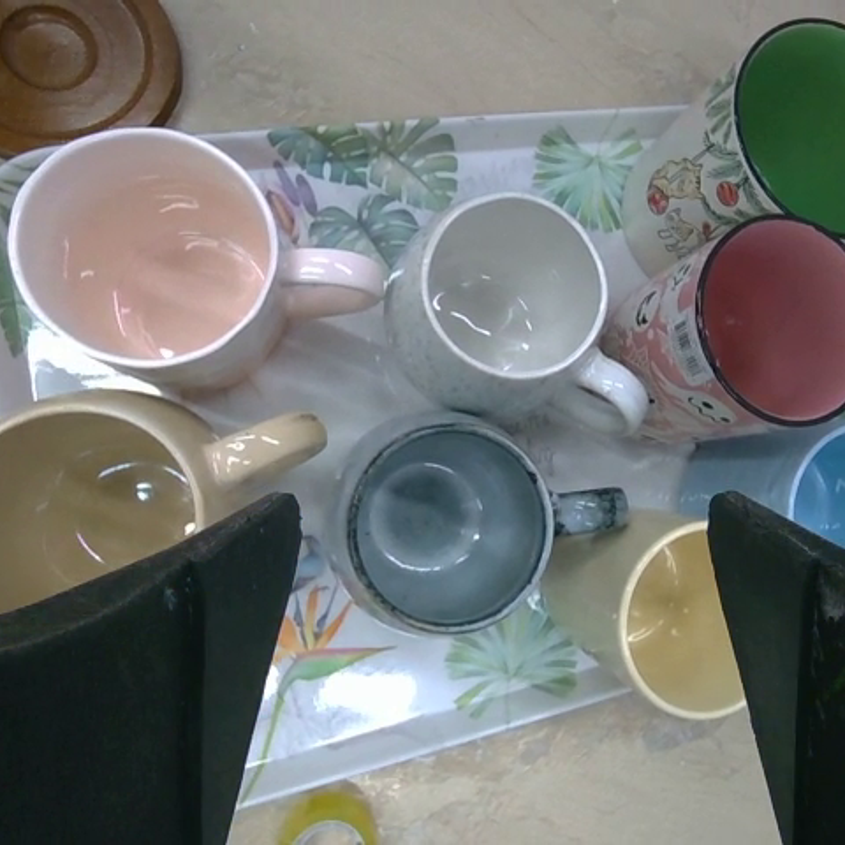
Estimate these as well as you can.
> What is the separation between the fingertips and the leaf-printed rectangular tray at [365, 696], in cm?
roughly 22.8cm
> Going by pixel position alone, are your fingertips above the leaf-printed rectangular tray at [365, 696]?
yes
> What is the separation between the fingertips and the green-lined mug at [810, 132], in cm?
roughly 30.7cm
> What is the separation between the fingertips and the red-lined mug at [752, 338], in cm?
roughly 24.1cm
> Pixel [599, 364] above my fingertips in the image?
yes
